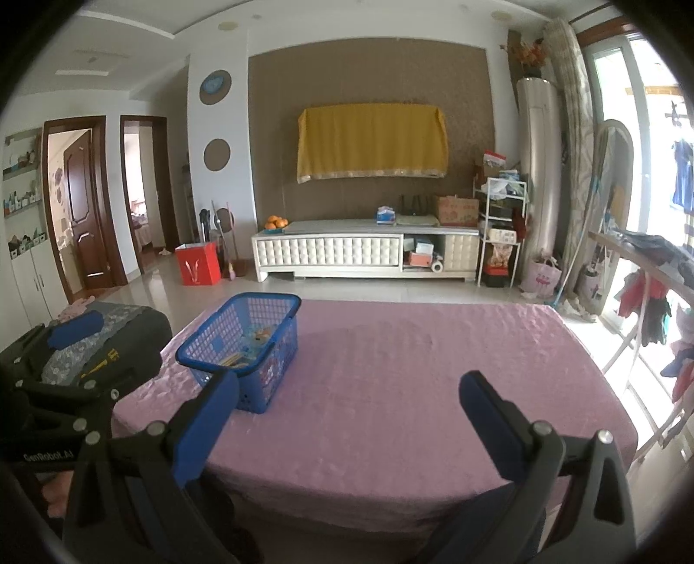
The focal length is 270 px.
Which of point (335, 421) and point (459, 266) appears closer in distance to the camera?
point (335, 421)

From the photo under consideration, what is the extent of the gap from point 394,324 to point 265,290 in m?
1.421

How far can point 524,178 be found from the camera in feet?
4.747

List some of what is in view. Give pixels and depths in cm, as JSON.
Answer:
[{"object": "yellow cloth", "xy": [373, 143], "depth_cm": 173.6}, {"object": "white TV cabinet", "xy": [330, 252], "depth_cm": 187.2}, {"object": "tiled floor", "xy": [347, 291], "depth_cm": 180.3}]

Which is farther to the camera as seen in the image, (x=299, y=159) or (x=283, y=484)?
(x=299, y=159)

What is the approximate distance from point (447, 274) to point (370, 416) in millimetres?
1638

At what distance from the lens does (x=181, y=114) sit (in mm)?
2302

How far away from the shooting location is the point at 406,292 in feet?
5.740

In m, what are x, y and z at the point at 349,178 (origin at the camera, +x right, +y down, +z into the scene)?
(0.010, -0.905, 1.928)

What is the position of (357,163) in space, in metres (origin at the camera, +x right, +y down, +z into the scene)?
(0.072, -0.980, 1.815)

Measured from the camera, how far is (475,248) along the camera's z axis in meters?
1.736

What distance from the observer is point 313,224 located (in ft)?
6.635

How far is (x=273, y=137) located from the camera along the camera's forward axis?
184.7cm

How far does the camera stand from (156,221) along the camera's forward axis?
9.922 feet

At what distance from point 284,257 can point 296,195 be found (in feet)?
1.821

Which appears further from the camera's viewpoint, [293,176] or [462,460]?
[293,176]

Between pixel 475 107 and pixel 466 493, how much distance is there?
232.7cm

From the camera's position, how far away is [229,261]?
2135 mm
